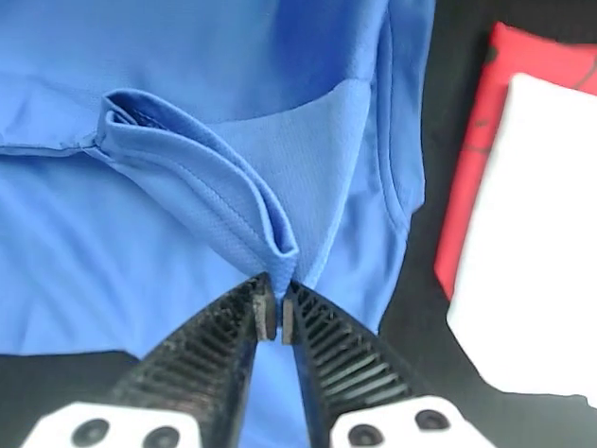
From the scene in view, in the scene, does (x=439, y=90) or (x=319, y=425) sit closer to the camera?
(x=319, y=425)

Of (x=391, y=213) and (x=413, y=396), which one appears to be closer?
(x=413, y=396)

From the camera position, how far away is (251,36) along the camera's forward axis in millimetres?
204

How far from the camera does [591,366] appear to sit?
0.711 ft

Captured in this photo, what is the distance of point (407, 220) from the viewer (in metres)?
0.228

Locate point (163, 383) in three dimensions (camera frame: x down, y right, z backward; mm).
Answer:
(32, -27, -87)

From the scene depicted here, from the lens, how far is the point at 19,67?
198 mm

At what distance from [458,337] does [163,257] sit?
0.152 meters

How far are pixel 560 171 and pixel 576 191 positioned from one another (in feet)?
0.043

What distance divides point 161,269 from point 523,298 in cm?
18.1

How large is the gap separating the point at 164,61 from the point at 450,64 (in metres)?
0.145

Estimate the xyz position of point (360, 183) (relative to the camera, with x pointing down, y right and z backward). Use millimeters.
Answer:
(-21, 32, -221)

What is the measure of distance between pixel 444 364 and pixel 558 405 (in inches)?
3.15

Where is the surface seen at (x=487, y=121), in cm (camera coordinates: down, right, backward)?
(-5.3, 9.7, -22.1)

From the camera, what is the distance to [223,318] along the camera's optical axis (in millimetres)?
110

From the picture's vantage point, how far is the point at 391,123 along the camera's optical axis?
216 millimetres

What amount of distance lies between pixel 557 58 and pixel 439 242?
110 mm

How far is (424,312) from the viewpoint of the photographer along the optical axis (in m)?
0.250

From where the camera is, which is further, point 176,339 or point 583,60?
point 583,60

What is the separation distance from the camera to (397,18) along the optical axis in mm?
208

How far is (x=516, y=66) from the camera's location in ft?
0.715
